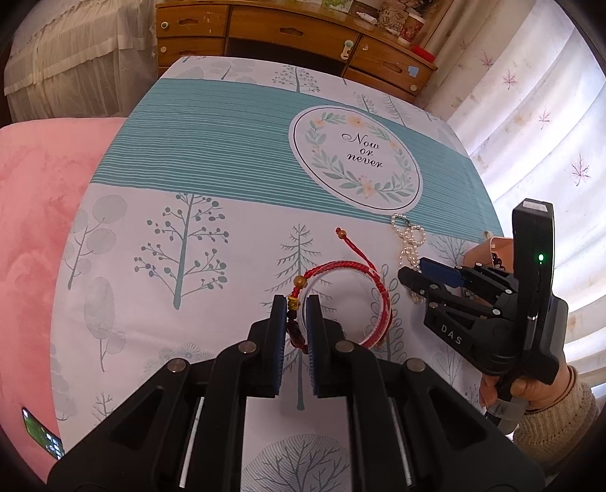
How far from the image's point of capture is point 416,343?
196 millimetres

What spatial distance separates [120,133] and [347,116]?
0.335m

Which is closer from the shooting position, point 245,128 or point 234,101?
point 245,128

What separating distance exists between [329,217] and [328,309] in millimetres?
92

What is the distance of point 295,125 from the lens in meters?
0.285

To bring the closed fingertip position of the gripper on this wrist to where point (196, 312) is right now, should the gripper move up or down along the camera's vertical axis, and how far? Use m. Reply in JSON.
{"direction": "down", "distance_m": 0.024}

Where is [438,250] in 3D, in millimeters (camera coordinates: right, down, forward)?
(178, 16, 255)

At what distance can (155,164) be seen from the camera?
209mm

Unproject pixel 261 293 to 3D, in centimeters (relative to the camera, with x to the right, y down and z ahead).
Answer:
(-2.8, 4.6, 18.4)

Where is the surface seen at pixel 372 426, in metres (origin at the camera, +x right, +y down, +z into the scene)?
(0.019, 0.049, 0.043)

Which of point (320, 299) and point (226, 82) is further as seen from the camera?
point (226, 82)

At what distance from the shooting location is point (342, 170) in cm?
26.8

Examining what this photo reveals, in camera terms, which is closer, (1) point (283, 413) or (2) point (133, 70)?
(1) point (283, 413)

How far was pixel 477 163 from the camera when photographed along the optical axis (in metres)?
0.495

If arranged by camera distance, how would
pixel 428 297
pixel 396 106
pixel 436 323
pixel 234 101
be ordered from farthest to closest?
pixel 396 106, pixel 234 101, pixel 428 297, pixel 436 323

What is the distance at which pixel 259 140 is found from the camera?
256mm

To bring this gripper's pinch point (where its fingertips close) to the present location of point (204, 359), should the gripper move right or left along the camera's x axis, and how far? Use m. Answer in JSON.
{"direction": "left", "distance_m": 0.070}

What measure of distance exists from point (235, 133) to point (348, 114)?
19.1 cm

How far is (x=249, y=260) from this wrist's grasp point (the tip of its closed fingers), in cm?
7.6

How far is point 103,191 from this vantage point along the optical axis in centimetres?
18.0

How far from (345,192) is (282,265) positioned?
113 mm

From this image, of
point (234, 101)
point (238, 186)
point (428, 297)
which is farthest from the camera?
point (234, 101)

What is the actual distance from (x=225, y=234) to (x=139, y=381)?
0.491 ft

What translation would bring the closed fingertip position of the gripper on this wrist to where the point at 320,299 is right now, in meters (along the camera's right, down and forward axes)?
(0.020, 0.018, 0.063)

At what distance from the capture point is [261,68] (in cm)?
34.4

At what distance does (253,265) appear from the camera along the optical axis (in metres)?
0.192

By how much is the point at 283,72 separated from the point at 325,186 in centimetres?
28.1
